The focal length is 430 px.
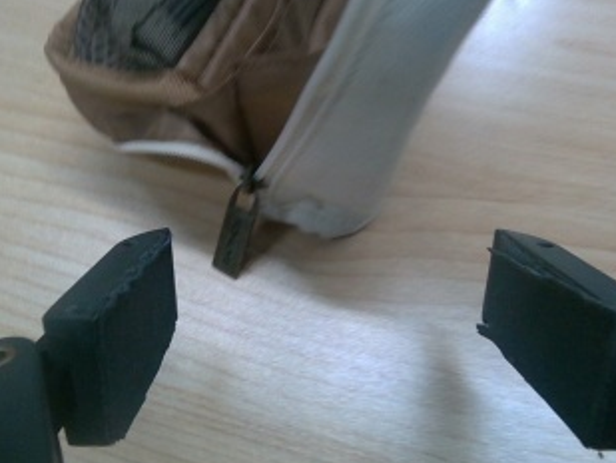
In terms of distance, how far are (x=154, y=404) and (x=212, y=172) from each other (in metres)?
0.081

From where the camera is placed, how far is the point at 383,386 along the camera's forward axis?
0.119 metres

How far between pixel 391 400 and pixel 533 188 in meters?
0.088

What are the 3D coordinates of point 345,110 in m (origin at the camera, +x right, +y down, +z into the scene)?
(0.008, -0.026, 0.095)

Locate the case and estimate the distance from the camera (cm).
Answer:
(270, 58), 9.7 cm

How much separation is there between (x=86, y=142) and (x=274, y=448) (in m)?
0.133

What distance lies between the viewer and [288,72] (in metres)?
0.096

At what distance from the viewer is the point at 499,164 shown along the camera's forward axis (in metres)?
0.157

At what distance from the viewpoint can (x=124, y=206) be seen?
151mm

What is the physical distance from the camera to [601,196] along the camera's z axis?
0.148 m

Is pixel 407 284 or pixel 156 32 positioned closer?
pixel 156 32

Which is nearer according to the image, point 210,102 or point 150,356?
point 150,356

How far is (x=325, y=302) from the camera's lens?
5.16 inches

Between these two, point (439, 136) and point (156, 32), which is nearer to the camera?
point (156, 32)

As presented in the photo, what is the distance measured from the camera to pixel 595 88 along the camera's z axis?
0.572ft

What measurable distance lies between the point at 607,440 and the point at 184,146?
106 mm

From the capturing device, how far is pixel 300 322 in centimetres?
12.8

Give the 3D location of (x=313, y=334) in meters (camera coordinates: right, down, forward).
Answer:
(0.002, 0.030, 0.126)
